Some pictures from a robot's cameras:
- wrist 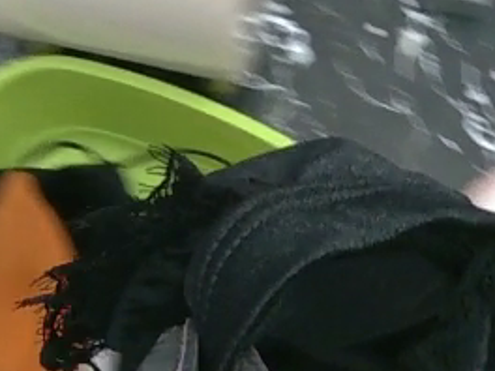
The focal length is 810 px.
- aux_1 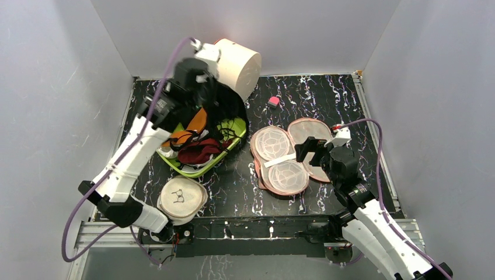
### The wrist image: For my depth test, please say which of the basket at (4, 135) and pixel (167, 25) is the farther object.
That's the basket at (4, 135).

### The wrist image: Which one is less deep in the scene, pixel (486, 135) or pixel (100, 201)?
Pixel (100, 201) is closer to the camera.

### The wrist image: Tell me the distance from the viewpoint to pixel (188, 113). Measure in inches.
18.6 inches or so.

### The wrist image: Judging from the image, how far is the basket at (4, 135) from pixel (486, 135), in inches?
About 12.2 inches apart.

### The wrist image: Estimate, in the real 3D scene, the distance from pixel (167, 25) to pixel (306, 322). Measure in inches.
10.9 inches or so.

